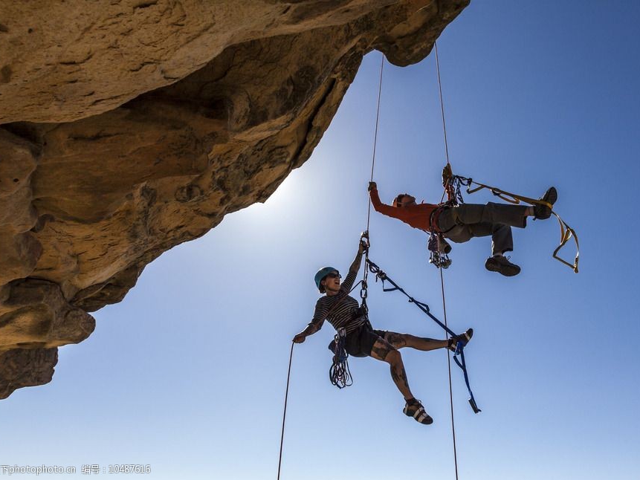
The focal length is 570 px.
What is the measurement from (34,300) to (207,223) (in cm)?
189

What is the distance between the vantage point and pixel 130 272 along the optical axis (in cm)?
675

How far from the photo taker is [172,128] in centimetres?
455

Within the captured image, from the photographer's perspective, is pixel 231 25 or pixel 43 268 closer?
pixel 231 25

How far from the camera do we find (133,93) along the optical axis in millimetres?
3733

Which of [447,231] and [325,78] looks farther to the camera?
[447,231]

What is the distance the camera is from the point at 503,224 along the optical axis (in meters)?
5.98

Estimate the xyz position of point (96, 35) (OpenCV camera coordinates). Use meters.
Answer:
(-1.22, -1.12, 3.14)

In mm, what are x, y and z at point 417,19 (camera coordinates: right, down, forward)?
(946, -2136, 5474)

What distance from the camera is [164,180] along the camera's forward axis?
17.3 feet

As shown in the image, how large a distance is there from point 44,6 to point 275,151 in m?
3.36

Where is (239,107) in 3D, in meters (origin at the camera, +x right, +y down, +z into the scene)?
(-0.67, -1.10, 4.73)

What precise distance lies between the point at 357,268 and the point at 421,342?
1.15 m

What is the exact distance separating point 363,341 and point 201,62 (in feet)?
12.7

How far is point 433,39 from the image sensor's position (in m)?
5.65

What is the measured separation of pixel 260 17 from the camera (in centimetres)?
342

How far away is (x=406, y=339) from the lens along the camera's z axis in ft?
21.5

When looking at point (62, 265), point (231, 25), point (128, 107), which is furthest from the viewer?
point (62, 265)

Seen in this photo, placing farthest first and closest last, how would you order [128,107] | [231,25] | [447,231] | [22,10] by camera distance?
[447,231], [128,107], [231,25], [22,10]

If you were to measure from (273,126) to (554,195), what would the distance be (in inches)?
111

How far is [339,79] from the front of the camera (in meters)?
5.86

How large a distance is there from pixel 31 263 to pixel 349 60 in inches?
138

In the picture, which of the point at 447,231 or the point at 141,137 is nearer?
the point at 141,137
